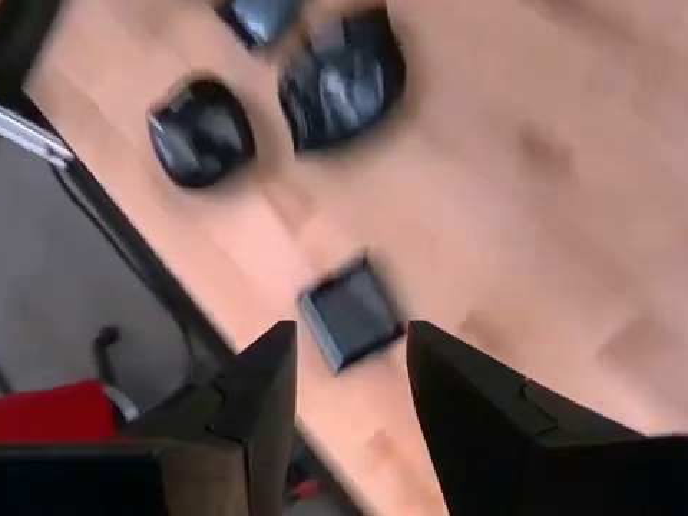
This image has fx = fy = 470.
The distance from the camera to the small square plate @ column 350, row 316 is 323 millimeters.
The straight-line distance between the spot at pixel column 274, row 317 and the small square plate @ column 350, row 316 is 67 millimeters.
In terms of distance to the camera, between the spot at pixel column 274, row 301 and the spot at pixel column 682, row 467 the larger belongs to the spot at pixel column 274, row 301.
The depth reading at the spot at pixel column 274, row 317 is 355 millimeters.
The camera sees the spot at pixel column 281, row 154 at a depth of 352 millimeters.
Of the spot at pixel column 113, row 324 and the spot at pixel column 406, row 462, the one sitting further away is the spot at pixel column 113, row 324.
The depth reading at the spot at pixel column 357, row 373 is 328 millimeters.
